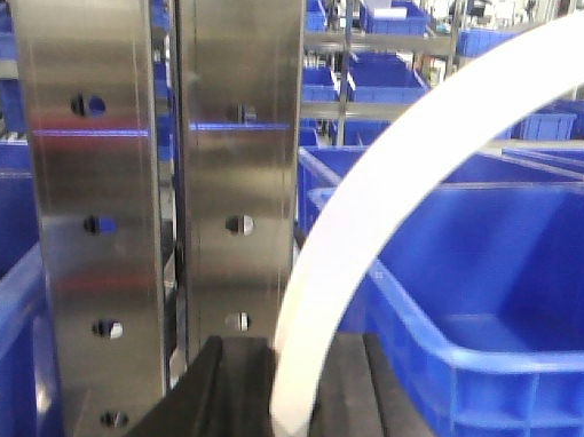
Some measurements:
<question>Is the PVC pipe at (386, 191) nearer than 5 inches to the camera or not?
1) No
2) Yes</question>
<answer>2</answer>
<question>please estimate depth for the blue bin at (523, 420)
1) 2.4 inches
2) 20.5 inches
3) 10.1 inches
4) 4.9 inches</question>
<answer>3</answer>
<question>Check whether the distance from the camera to point (523, 435) exceeds 7.6 inches.
1) No
2) Yes</question>
<answer>2</answer>
